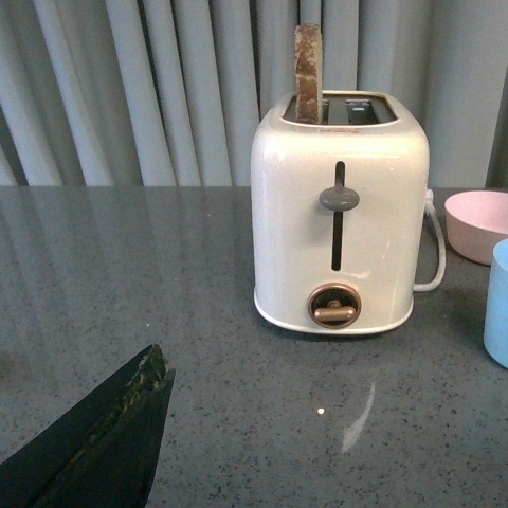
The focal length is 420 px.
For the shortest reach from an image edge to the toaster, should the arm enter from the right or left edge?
right
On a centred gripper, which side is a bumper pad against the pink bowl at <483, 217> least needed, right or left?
left
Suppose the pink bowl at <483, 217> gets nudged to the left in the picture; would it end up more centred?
yes
